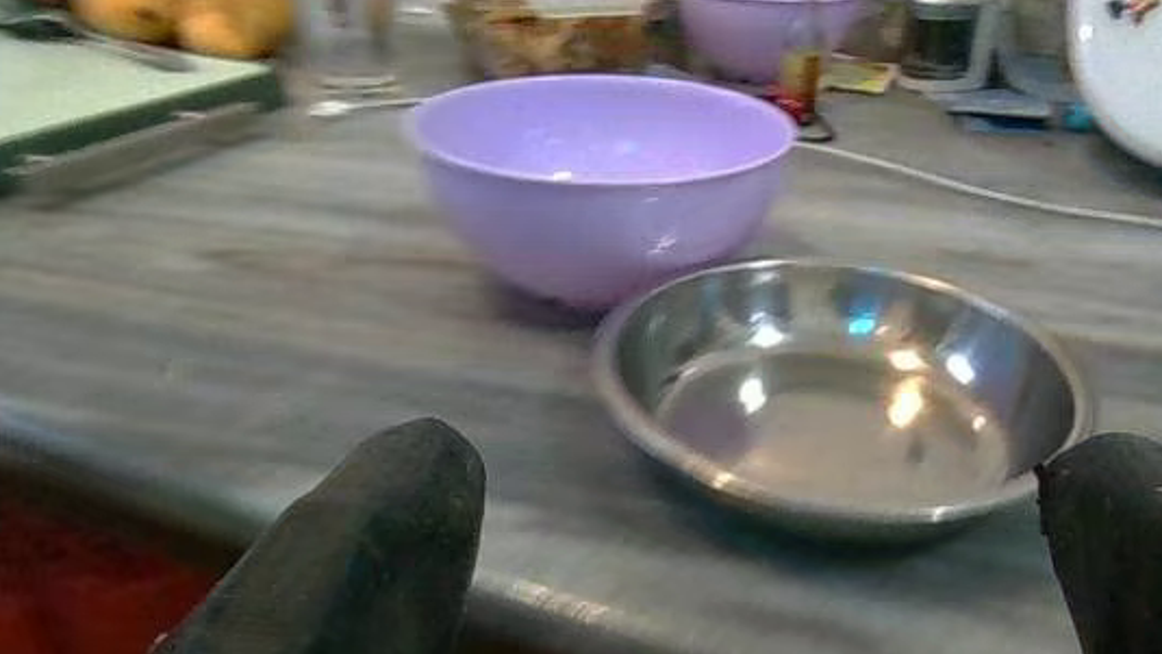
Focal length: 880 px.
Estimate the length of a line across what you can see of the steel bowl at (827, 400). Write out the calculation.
Real span ≈ 12.7 cm
Endpoints: (591, 371), (1084, 433)
Apparent span = √((1084 - 591)² + (433 - 371)²) = 497 px
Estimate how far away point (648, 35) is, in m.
0.60
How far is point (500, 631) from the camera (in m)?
0.20
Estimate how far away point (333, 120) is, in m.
0.53
